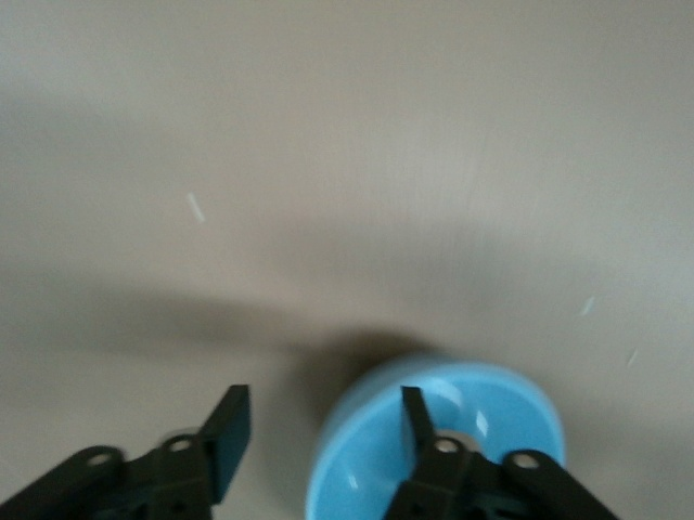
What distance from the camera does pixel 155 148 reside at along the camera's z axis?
0.188 metres

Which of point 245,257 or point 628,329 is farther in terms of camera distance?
point 628,329

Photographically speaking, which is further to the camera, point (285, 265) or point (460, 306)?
point (460, 306)

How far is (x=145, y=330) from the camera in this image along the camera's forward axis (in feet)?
0.669

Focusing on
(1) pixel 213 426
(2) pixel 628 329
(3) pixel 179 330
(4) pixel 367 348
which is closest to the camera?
(1) pixel 213 426

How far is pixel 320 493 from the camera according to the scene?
0.179 meters

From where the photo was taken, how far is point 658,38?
226 mm

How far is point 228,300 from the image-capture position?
21.0 centimetres

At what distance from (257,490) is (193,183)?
6.76 inches

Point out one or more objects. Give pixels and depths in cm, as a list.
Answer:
- blue bowl (488,423): 22.9 cm

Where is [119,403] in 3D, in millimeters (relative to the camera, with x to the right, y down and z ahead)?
(-116, 70, 209)

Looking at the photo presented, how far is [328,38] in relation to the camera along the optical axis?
193 millimetres

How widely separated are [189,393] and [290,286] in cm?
7.6

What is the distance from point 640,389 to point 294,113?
28.0 centimetres

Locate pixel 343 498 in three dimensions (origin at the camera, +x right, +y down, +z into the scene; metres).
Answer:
(-0.003, 0.111, 0.197)

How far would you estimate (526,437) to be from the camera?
21.7cm

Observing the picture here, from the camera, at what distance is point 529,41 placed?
21.2 centimetres

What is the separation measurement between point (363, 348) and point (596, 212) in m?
0.155
